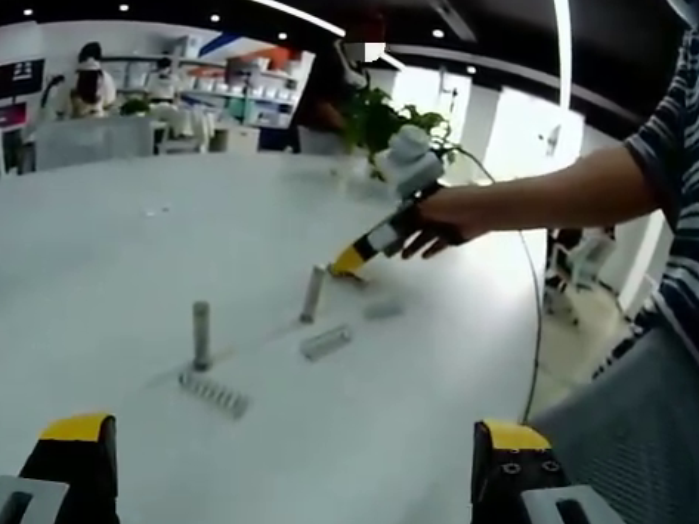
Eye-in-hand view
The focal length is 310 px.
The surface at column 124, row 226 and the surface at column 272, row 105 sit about 187.2 inches from each other.
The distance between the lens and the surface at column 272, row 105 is 173.1 inches.
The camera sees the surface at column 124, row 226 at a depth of 15.2 inches.
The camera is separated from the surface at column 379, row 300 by 14.8 inches.
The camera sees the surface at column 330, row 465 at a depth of 6.6 inches.
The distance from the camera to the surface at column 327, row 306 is 13.3 inches.
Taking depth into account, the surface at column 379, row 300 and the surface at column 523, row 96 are 204.0 inches apart.
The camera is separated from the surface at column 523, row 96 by 152.2 inches.
